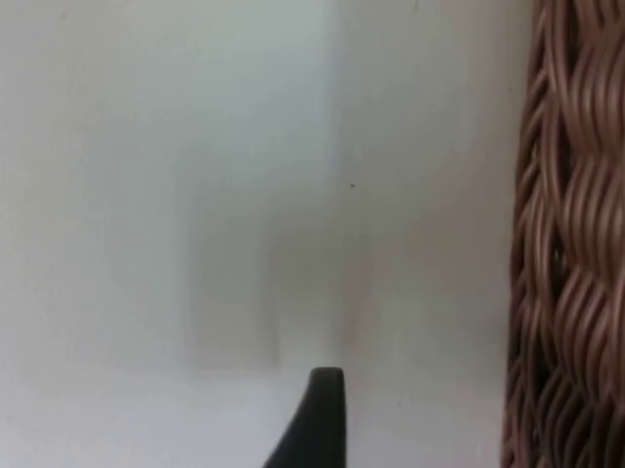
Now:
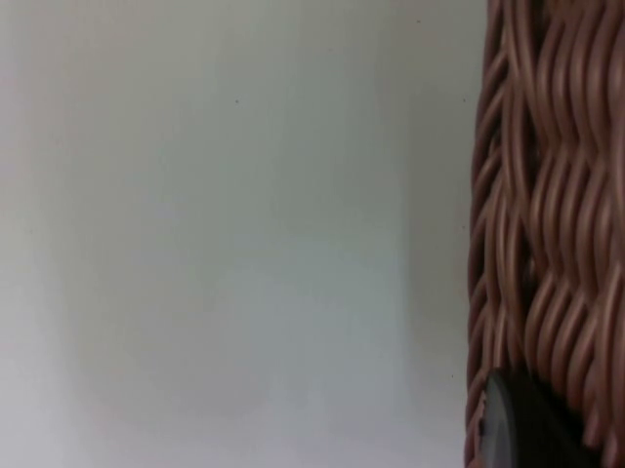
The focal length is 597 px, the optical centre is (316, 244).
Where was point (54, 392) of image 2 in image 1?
out of view
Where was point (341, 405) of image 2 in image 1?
out of view
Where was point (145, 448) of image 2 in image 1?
out of view
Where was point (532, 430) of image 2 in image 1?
on the gripper
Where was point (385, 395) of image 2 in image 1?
out of view
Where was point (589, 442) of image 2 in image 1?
on the gripper
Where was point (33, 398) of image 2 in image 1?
out of view
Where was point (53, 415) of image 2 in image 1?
out of view
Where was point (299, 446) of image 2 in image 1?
out of view
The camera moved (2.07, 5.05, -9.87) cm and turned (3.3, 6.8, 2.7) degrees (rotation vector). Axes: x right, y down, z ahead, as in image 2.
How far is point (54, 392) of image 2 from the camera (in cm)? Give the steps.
Match in image 1: out of view, so can't triangulate
Depth by eye ≈ 22.4 cm
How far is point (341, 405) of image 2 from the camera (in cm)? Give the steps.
Match in image 1: out of view, so can't triangulate
Depth by eye ≈ 27.3 cm
